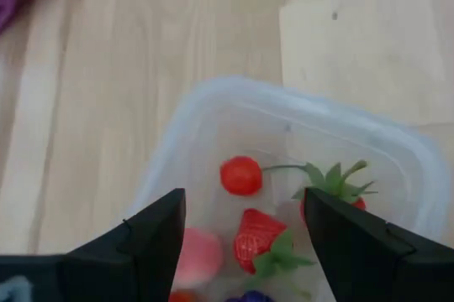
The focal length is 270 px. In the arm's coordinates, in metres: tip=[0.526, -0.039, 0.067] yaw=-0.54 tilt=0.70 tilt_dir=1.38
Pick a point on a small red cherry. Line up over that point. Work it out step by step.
Small red cherry: at (240, 175)
Where the gripper would land: (260, 208)
Gap right in the image ≈ -0.009 m
Gap up in the image ≈ 0.019 m
Image right, in the arm's axes = (cos(yaw), sin(yaw)) = (cos(-0.54), sin(-0.54)) = (0.858, -0.514)
Image up, in the arm's axes = (-sin(yaw), cos(yaw)) = (0.514, 0.858)
Move = gap right * image right + gap up * image up = -0.009 * (0.858, -0.514) + 0.019 * (0.514, 0.858) = (0.002, 0.021) m
Target = tip + move = (0.526, -0.039) + (0.002, 0.021) = (0.528, -0.018) m
Distance to move = sqrt(0.002^2 + 0.021^2) = 0.021 m
Already lined up (within 0.02 m)? 0.021 >= 0.02, so no
